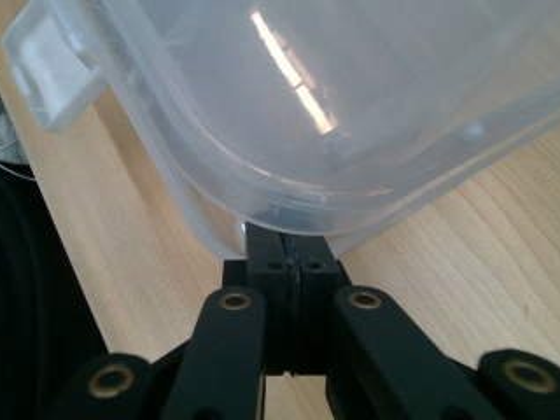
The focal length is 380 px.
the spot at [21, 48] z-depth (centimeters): 20
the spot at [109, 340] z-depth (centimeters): 21
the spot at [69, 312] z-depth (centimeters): 24
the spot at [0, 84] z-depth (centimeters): 26
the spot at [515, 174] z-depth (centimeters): 25
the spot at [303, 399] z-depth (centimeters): 21
